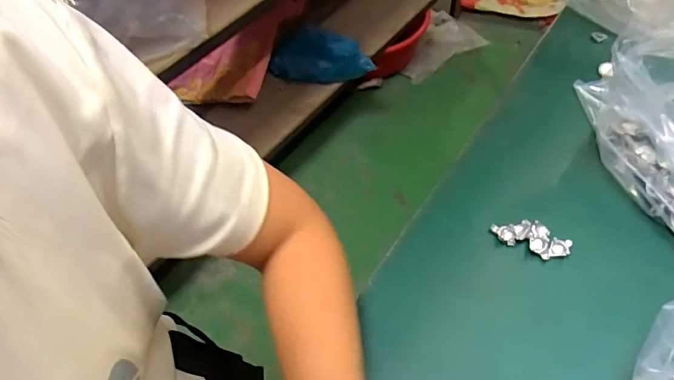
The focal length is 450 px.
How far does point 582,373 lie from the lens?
0.36 metres

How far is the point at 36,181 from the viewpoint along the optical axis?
201mm

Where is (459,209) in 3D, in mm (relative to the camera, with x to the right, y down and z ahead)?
(118, 18, 439)

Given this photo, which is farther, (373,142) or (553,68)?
(373,142)

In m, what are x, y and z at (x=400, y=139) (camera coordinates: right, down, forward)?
(0.204, -0.163, 1.462)

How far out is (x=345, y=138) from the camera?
1498 millimetres

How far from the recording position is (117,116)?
8.84 inches

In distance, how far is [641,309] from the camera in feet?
1.25

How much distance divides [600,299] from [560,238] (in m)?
0.06

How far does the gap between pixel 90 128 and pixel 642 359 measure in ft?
1.27

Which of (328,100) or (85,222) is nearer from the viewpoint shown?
(85,222)

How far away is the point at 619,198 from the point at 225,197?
1.280 feet

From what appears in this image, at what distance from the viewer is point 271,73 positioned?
133.0 centimetres

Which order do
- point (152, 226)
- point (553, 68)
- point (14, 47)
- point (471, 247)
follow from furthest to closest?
point (553, 68)
point (471, 247)
point (152, 226)
point (14, 47)

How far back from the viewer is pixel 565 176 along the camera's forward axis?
1.536 feet

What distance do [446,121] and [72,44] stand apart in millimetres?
1358

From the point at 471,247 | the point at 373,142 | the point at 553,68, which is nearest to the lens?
the point at 471,247

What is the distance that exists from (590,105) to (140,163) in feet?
1.55

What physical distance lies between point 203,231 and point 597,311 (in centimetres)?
33.0

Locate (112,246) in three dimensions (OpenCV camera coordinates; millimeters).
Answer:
(-116, 29, 234)

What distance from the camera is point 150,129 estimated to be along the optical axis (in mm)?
251

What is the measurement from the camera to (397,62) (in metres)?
1.31

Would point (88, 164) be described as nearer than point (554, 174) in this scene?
Yes
